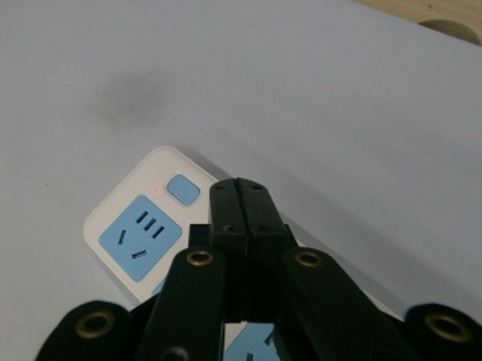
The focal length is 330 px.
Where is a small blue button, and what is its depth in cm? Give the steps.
Location: (183, 188)
Edge pixels: (172, 180), (195, 200)
Size in the image = sqrt((195 - 172)^2 + (200 - 180)^2) = 30 px
Physical size ≈ 1.7 cm
Distance = focal length * physical size / size in the image = 330 * 1.7 / 30 = 18.7 cm
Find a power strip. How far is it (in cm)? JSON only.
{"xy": [142, 232], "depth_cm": 16.8}
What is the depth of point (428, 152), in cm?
18.0
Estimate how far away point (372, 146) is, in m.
0.188
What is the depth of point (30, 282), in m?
0.202
